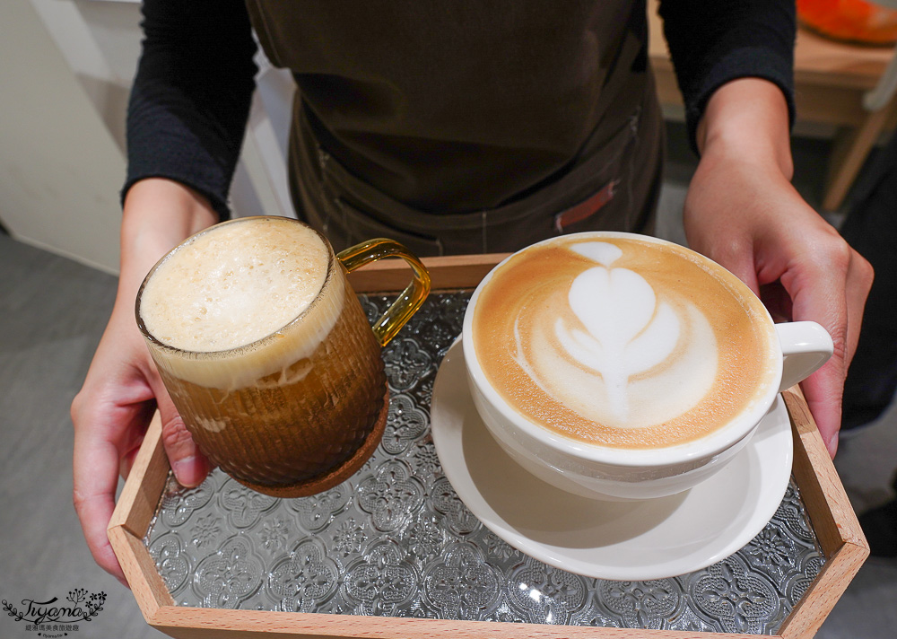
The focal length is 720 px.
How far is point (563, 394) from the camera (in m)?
0.28
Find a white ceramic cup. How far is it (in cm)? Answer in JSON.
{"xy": [637, 463], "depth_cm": 25.1}
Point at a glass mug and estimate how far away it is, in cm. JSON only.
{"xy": [284, 368], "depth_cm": 27.2}
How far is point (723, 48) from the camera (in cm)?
43.4
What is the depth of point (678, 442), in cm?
25.7
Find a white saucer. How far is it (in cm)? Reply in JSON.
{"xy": [608, 523], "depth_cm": 29.8}
